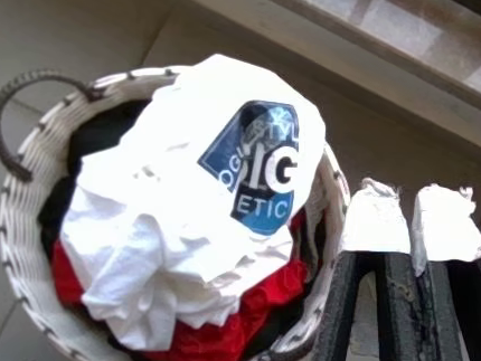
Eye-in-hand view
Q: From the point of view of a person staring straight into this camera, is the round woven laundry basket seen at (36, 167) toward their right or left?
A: right
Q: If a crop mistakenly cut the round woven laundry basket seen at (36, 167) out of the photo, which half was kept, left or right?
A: right
